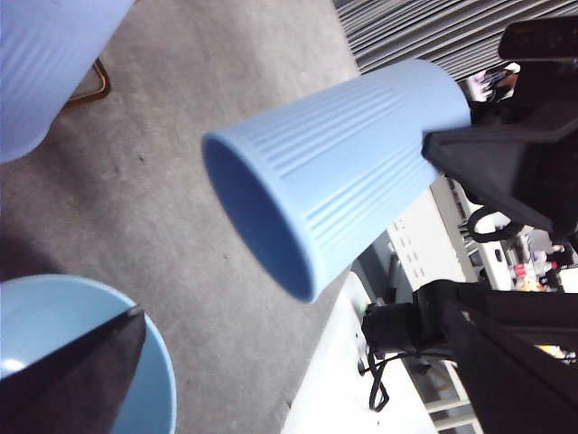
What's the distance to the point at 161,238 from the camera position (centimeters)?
around 30.0 cm
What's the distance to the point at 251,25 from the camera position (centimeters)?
around 49.6 cm
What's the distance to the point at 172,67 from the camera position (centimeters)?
around 35.6 cm
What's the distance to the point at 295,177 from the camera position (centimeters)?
around 12.8 cm
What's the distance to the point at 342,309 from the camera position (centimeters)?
around 51.3 cm
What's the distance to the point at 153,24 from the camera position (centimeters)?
around 34.8 cm
